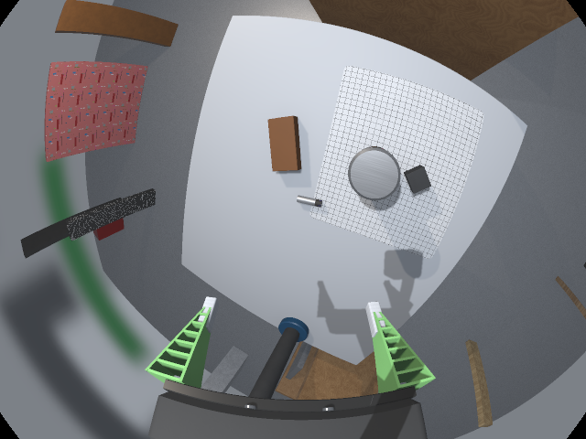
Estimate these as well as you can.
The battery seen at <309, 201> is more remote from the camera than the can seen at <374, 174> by 15cm.
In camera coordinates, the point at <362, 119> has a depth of 35cm.
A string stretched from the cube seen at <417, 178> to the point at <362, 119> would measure 14cm.
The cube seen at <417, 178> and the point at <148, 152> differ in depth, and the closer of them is the cube seen at <417, 178>.
